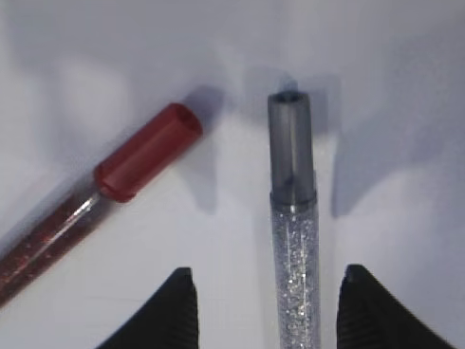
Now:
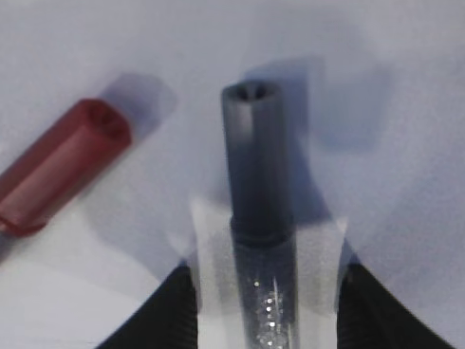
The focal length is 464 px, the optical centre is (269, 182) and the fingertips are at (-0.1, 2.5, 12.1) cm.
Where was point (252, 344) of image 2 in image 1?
[283, 294]
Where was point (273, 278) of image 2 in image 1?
[301, 237]
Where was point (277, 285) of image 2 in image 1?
[304, 243]
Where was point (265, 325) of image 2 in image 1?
[294, 278]
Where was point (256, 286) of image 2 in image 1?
[287, 244]
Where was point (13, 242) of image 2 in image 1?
[113, 205]
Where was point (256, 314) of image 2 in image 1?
[287, 268]
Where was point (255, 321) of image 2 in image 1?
[286, 274]
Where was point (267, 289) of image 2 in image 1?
[296, 247]
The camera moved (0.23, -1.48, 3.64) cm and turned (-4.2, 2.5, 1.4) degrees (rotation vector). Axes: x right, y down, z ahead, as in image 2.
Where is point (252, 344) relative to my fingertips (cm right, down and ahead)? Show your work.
Match in image 1: (283, 294)
Lens distortion: small
Without the rotation = (283, 294) rotated by (4.2, -2.5, -1.4) degrees = (265, 258)
Shift in y = 258 − 344 = -86 px
Pixels from centre = 258 − 182 = 76 px
Depth = (focal length × move down − pixels from centre × move ahead) / shift = (464 × (-1.48) − 76 × 3.64) / (-86) = (-686.72 − 276.64) / (-86) = -963.36 / (-86) = 11.2 cm
Right of the camera = (x − centre x) × depth / focal length = (252 − 269) × 11.2 / 464 = -0.4 cm
Down from the camera = (y − centre y) × depth / focal length = (344 − 182) × 11.2 / 464 = 3.9 cm
Offset = (right, down, depth) − fingertips = (-0.4, 3.9, 11.2) − (-0.1, 2.5, 12.1) = (-0.3, 1.4, -0.9) cm
Would closing now pinch that exact spot? yes
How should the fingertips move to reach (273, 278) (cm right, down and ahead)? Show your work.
Match in image 1: (301, 237)
Lens distortion: small
Without the rotation = (301, 237) rotated by (4.2, -2.5, -1.4) degrees = (281, 202)
Shift in y = 202 − 278 = -76 px
Pixels from centre = 202 − 182 = 20 px
Depth = (focal length × move down − pixels from centre × move ahead) / shift = (464 × (-1.48) − 20 × 3.64) / (-76) = (-686.72 − 72.8) / (-76) = -759.52 / (-76) = 10.0 cm
Right of the camera = (x − centre x) × depth / focal length = (273 − 269) × 10.0 / 464 = 0.1 cm
Down from the camera = (y − centre y) × depth / focal length = (278 − 182) × 10.0 / 464 = 2.1 cm
Offset = (right, down, depth) − fingertips = (0.1, 2.1, 10.0) − (-0.1, 2.5, 12.1) = (0.2, -0.4, -2.1) cm
Would closing now pinch that exact spot? maybe
